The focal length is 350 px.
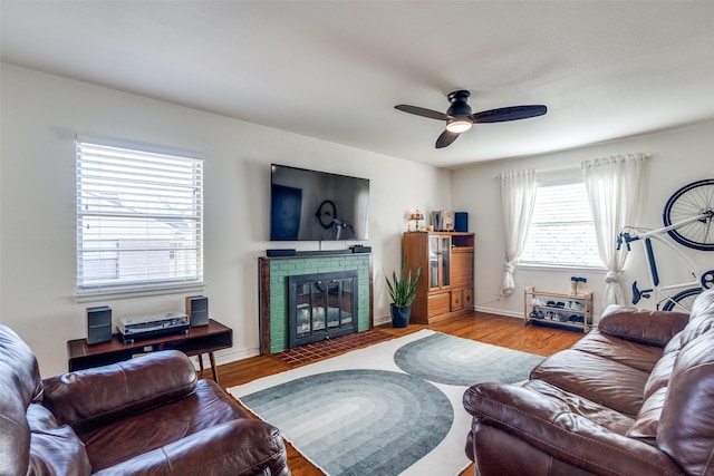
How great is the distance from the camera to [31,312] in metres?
2.45

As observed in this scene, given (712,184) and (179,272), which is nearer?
(179,272)

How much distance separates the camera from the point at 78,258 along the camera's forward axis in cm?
262

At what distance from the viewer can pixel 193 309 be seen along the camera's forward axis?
2893 millimetres

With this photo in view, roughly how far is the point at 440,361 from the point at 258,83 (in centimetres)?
292

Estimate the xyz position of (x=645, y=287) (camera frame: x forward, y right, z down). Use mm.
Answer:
(4109, 3430, 584)

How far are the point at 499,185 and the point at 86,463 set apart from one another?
5.49m

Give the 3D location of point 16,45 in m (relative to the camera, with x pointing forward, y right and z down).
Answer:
(2.11, -2.08, -1.18)

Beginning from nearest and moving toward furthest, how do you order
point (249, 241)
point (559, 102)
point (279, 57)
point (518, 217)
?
point (279, 57) < point (559, 102) < point (249, 241) < point (518, 217)

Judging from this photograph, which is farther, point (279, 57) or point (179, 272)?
point (179, 272)

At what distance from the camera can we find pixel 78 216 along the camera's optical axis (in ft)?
8.60

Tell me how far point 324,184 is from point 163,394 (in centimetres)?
284

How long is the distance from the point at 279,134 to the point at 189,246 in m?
1.52

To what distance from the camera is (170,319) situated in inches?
106

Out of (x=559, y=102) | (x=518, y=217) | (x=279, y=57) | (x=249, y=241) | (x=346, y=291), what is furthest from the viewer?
(x=518, y=217)

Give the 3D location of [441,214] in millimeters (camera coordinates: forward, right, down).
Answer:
(5516, 1345, -374)

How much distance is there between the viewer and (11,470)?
713mm

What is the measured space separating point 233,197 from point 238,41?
1644 millimetres

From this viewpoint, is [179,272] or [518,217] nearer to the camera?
[179,272]

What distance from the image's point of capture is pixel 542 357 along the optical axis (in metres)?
3.48

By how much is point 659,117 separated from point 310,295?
4020 mm

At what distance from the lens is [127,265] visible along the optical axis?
9.32 feet

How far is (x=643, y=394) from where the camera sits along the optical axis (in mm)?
1706
